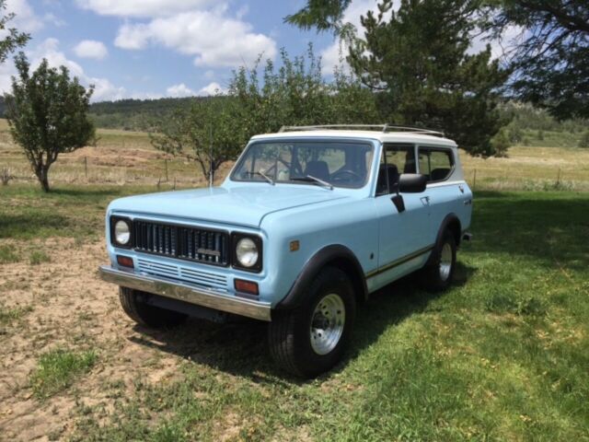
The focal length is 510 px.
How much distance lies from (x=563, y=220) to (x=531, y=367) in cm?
892

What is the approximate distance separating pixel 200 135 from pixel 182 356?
1673cm

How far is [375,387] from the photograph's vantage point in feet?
12.1

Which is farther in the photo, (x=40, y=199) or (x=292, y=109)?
(x=40, y=199)

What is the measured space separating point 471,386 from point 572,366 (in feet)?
3.32

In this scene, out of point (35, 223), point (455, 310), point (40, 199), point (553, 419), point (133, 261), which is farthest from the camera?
point (40, 199)

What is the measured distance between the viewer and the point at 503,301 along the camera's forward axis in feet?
18.3

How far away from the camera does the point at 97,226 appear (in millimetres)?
10375

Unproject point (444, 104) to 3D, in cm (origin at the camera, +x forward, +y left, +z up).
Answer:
(1812, -538, 416)

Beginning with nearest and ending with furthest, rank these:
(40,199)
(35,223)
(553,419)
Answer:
(553,419) → (35,223) → (40,199)

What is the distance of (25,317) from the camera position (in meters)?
4.94

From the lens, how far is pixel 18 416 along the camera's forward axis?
10.7ft

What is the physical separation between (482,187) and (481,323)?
21.4 m

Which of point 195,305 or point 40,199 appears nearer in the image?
point 195,305

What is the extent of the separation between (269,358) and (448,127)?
17.4 metres

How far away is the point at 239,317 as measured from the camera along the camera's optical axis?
384 cm

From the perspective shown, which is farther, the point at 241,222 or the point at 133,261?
the point at 133,261

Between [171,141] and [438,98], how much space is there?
11.2 meters

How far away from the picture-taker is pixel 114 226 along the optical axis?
4.17 meters

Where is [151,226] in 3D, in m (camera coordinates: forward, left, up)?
(3.96, 1.12, -0.05)

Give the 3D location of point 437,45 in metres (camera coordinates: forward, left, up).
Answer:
(10.28, -2.90, 3.55)

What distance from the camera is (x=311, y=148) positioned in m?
4.99

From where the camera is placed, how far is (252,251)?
3.44 metres
